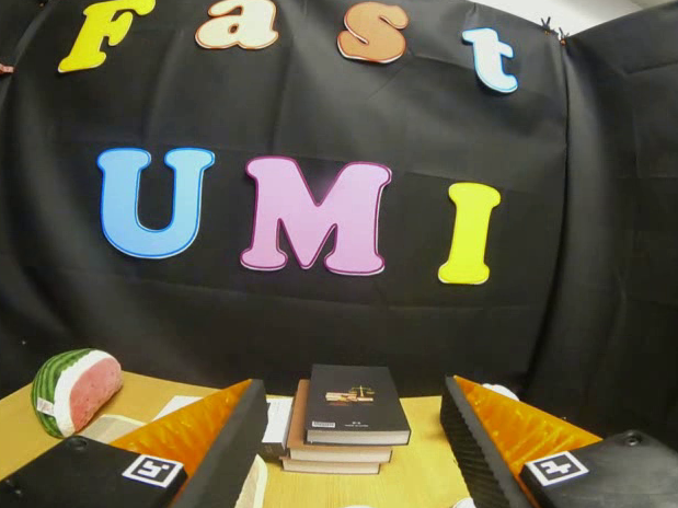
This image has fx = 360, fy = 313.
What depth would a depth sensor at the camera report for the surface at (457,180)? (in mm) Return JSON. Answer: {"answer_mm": 925}
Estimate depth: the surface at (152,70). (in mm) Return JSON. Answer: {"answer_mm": 787}
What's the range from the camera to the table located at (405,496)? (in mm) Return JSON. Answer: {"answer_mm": 437}
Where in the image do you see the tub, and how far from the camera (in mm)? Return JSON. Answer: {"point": null, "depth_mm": null}
